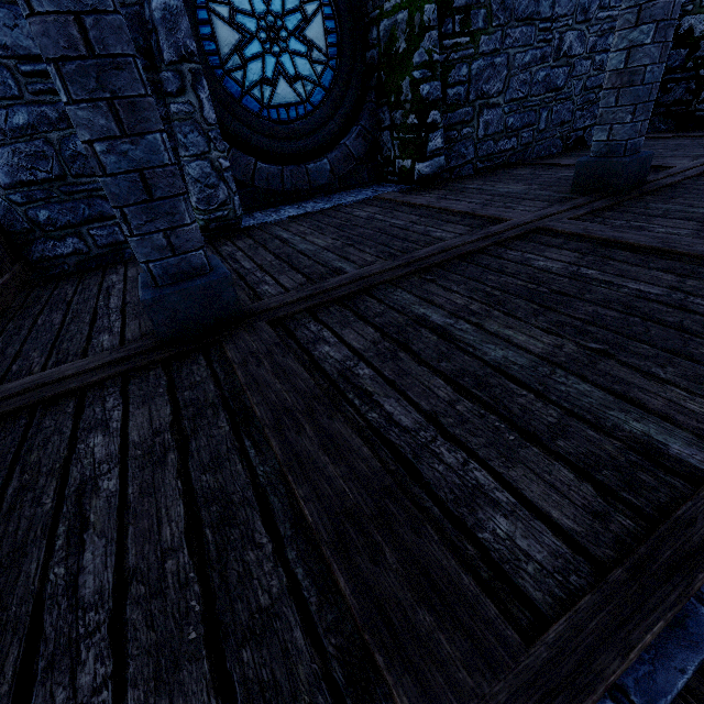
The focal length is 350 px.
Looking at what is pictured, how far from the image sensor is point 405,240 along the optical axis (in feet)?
11.5

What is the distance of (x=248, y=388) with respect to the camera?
1.76 meters

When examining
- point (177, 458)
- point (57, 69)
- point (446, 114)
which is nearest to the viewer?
point (177, 458)

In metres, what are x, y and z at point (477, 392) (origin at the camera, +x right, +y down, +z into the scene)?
(0.56, 0.18, 1.57)

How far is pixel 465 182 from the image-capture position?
223 inches

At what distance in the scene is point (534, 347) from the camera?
180 cm

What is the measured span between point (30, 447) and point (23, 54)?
3.90 m

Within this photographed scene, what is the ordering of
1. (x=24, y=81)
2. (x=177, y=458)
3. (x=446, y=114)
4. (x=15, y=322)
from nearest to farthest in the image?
(x=177, y=458), (x=15, y=322), (x=24, y=81), (x=446, y=114)

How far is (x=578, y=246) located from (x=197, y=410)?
3024 millimetres

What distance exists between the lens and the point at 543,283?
7.80 ft

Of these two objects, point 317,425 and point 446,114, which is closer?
point 317,425

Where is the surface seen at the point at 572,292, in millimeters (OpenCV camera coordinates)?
(1394, -379, 2225)

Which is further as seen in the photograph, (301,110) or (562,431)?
(301,110)

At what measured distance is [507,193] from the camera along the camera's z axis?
465 cm

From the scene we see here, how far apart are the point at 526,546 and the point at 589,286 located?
74.1 inches

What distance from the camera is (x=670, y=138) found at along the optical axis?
6746 mm

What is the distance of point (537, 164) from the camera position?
6.13 metres

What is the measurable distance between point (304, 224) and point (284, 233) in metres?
0.40

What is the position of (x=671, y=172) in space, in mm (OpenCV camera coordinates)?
(3915, -2203, 4312)

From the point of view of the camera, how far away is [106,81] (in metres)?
1.65

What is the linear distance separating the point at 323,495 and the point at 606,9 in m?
9.31

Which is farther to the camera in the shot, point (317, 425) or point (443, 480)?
point (317, 425)

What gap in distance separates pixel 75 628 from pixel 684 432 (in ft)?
6.69
